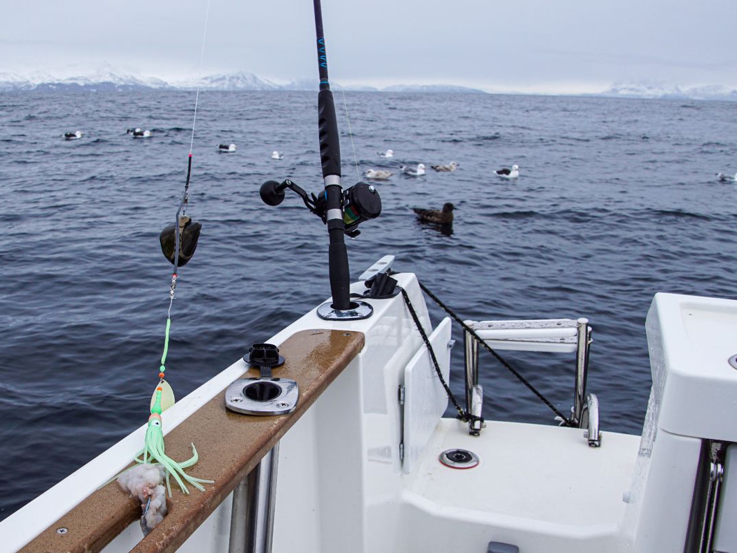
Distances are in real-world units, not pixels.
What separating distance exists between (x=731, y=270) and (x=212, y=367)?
9.55 m

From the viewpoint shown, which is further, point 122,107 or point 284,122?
point 122,107

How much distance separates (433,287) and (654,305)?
8209 millimetres

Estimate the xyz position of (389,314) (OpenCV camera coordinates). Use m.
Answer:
(0.09, 0.16, 2.86)

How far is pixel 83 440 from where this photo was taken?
571 cm

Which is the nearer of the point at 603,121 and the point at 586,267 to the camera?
the point at 586,267

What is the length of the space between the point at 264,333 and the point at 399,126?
39.0m

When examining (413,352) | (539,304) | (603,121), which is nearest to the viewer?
(413,352)

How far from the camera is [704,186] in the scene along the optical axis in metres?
22.2

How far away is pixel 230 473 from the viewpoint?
4.93 ft

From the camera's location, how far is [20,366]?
7.08m

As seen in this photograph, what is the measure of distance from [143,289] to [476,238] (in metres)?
7.29

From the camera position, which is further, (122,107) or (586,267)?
(122,107)

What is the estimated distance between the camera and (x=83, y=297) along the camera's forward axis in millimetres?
9342

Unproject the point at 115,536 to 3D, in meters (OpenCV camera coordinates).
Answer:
(-0.49, 0.50, 1.31)

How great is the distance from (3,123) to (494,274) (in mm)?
37179

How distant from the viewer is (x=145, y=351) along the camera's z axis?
751 cm

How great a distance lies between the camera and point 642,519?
6.56ft

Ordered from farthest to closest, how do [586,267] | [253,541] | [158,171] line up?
[158,171] > [586,267] > [253,541]

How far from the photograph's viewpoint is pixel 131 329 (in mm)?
8085

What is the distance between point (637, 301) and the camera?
10017mm

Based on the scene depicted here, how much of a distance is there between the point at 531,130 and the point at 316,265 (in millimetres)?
36488

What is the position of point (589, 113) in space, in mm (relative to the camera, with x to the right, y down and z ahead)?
(23371, -17197, 72011)
